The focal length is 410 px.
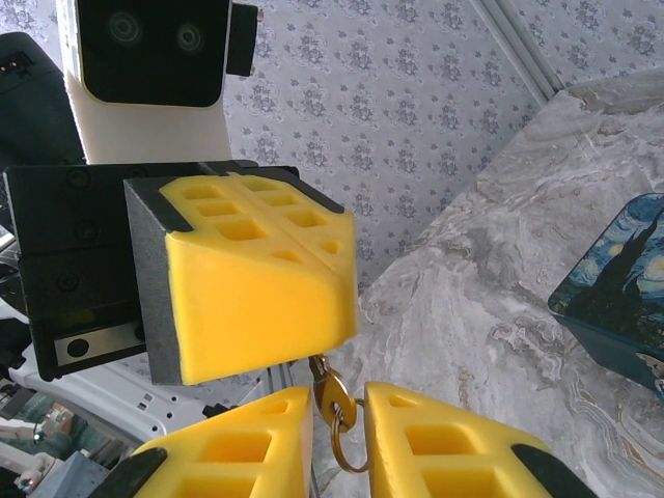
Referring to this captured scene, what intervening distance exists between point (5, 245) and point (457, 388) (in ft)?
1.34

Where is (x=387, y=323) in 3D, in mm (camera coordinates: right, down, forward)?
(81, 111, 610)

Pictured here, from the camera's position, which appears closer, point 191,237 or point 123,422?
point 191,237

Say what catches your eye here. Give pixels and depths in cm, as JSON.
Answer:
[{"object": "blue-and-yellow Starry Night box", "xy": [623, 285], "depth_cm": 28.4}, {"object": "small brass-coloured key", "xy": [333, 390], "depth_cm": 8.9}]

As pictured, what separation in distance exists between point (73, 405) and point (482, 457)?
47.8cm

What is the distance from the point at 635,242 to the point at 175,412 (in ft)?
1.50

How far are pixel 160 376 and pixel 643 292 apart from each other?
30.3 centimetres

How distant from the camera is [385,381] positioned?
51.9 cm

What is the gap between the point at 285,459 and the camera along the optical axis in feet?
0.20

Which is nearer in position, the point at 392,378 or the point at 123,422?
the point at 123,422

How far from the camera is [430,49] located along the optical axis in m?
0.73

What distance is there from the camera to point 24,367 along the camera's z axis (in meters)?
0.39

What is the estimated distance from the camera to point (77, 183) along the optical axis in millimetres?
115

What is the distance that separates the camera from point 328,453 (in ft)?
1.64

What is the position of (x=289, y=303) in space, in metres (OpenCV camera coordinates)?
(-0.009, 0.011, 0.081)

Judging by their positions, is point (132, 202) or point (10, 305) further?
point (10, 305)

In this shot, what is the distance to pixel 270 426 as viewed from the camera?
71 mm

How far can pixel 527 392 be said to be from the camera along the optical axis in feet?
1.20
